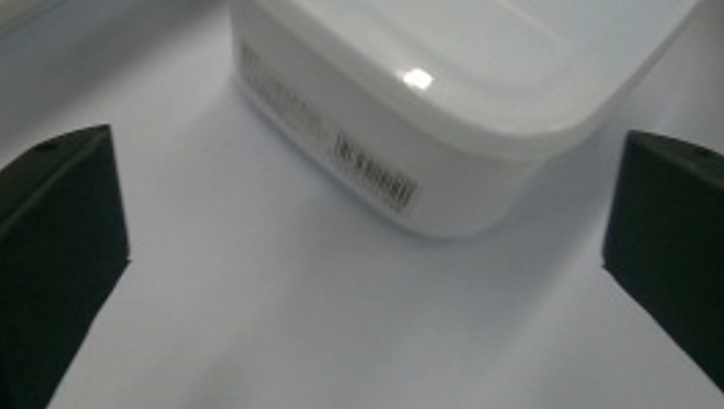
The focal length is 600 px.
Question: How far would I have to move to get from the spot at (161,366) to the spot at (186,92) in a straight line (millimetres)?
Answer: 91 millimetres

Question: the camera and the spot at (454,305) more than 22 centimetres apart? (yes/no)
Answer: no

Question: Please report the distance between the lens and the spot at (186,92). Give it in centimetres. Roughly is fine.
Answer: 20 centimetres

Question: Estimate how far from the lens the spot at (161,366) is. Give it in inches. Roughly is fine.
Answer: 6 inches

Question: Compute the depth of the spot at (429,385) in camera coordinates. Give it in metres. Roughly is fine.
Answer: 0.16 metres

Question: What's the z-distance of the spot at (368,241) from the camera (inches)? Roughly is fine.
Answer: 7 inches

